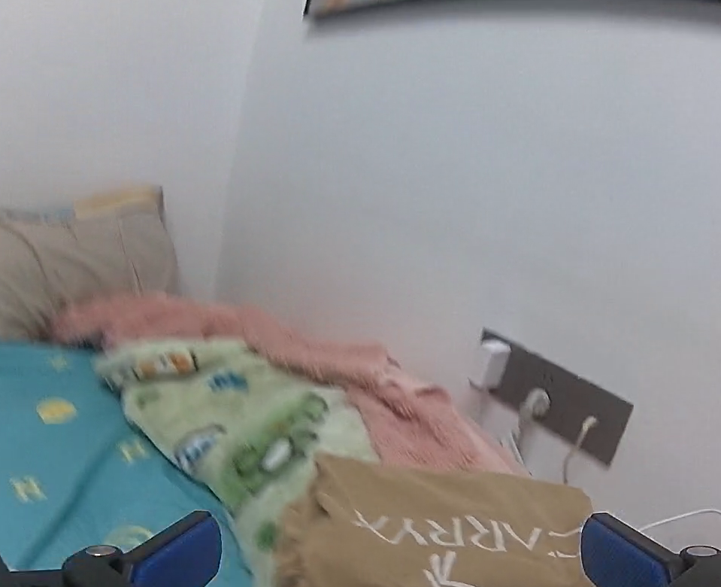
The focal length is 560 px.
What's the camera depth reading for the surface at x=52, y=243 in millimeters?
about 1120 millimetres

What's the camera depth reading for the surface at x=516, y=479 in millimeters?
about 524 millimetres

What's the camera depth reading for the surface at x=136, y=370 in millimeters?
about 875 millimetres

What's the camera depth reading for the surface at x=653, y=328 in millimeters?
about 608 millimetres

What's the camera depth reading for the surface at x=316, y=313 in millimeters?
about 1167 millimetres

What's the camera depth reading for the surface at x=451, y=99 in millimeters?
about 864 millimetres

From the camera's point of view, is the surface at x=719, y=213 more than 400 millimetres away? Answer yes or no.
yes

